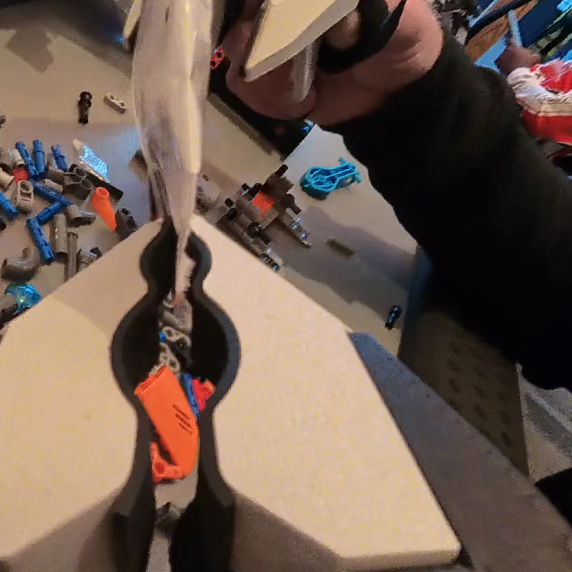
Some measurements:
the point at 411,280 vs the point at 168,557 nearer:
the point at 168,557
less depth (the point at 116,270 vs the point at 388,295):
the point at 116,270
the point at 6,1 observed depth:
34 centimeters
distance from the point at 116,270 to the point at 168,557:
14 centimeters
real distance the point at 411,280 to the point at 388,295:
4 centimeters
